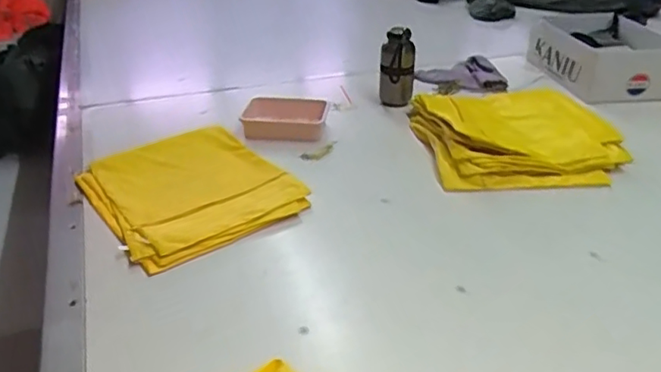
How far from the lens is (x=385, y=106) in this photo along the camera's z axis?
133.1 cm

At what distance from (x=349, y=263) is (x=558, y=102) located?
0.674m

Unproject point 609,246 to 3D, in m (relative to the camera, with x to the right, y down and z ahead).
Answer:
(0.419, 0.090, 0.870)

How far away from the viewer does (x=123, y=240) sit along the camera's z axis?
83.7cm

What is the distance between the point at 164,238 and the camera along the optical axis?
2.722ft

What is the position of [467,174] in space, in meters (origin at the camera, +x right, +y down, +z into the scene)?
(0.238, -0.019, 1.010)

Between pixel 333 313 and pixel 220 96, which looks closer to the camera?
pixel 333 313

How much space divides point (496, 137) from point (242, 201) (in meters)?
0.474

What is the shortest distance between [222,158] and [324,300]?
42.1cm

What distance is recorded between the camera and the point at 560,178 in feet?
3.332

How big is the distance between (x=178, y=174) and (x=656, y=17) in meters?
1.911

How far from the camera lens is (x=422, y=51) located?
2.145 meters

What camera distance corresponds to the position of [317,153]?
3.690ft

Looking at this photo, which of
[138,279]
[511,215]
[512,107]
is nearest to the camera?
[138,279]

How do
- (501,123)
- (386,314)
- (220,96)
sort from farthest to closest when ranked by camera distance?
(220,96) > (501,123) > (386,314)

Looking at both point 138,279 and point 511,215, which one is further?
point 511,215

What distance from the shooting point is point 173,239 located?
829mm

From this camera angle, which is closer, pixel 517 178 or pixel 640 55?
pixel 517 178

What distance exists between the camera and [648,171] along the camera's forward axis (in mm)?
1058

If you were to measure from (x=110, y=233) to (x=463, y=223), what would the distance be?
0.535 metres

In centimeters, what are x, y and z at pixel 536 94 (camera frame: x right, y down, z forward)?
(44.4, -19.7, 125.0)

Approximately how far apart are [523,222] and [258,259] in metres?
0.419

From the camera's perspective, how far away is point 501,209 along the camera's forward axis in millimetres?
943
